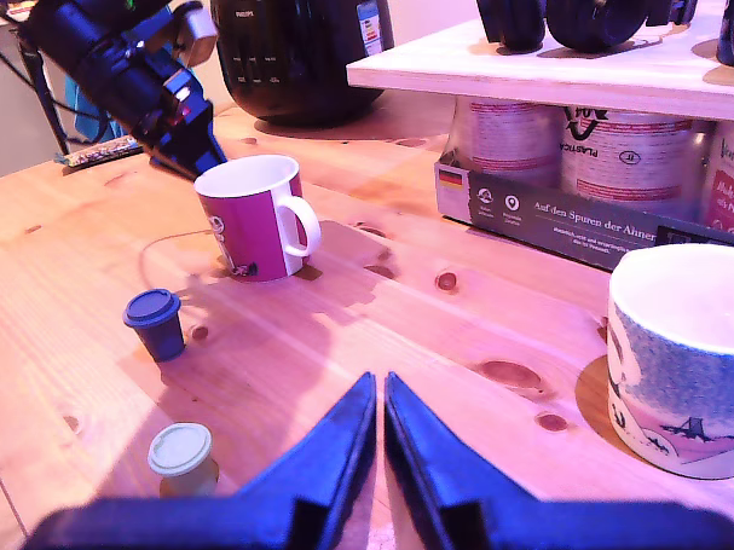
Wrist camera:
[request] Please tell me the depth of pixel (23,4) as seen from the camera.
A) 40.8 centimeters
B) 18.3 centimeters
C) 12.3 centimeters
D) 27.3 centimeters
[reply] A
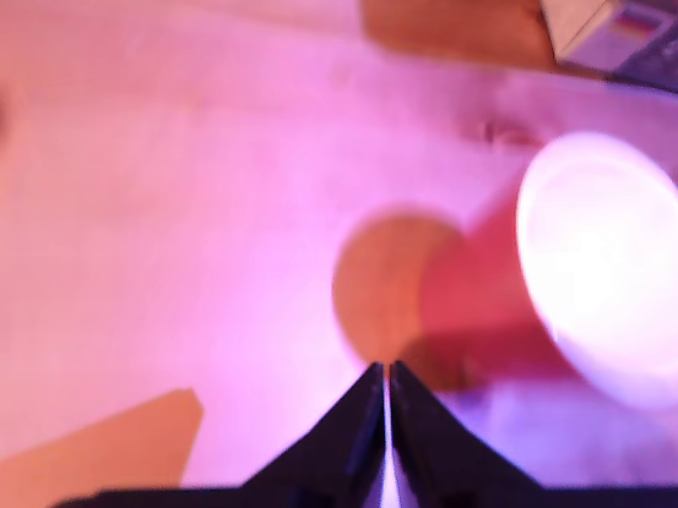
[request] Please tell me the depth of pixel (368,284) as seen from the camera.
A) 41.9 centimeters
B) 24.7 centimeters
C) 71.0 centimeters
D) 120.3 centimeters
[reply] B
